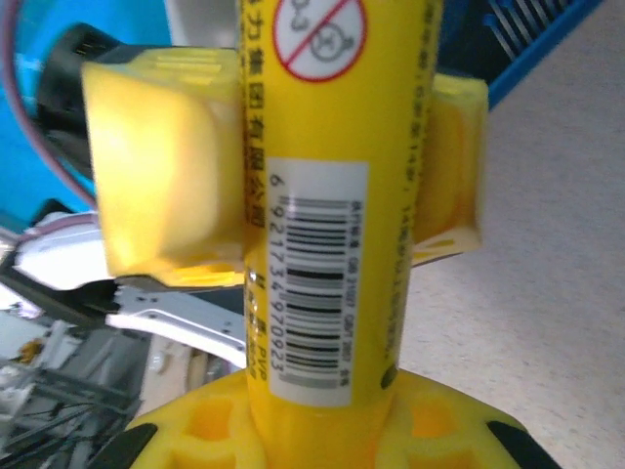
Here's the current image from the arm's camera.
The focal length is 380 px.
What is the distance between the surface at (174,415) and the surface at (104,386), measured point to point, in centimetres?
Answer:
388.2 cm or so.
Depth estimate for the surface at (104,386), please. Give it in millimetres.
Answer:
3275 mm.
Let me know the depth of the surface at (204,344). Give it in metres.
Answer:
The depth is 0.448 m.
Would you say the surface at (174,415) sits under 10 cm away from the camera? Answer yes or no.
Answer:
Yes.
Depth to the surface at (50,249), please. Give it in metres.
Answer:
0.334 m or so.
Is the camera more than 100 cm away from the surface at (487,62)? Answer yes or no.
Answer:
No.
